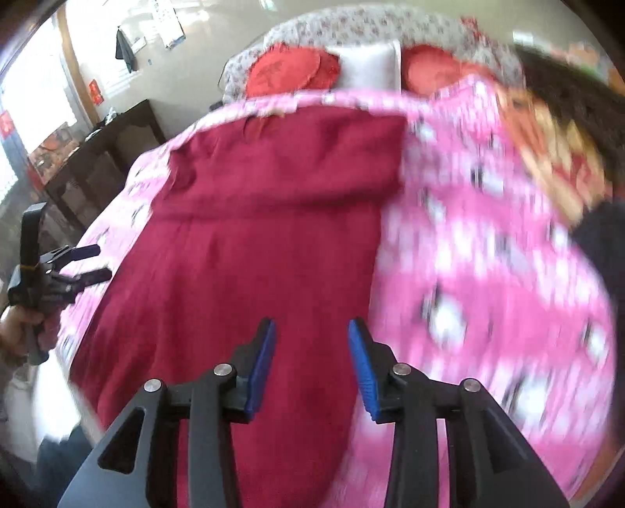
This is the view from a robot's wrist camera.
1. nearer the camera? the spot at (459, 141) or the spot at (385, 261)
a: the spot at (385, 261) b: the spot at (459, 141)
a
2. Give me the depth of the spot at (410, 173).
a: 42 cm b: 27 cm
b
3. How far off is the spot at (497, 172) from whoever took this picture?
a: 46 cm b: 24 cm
b
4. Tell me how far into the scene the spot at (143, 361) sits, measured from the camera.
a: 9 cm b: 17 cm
b
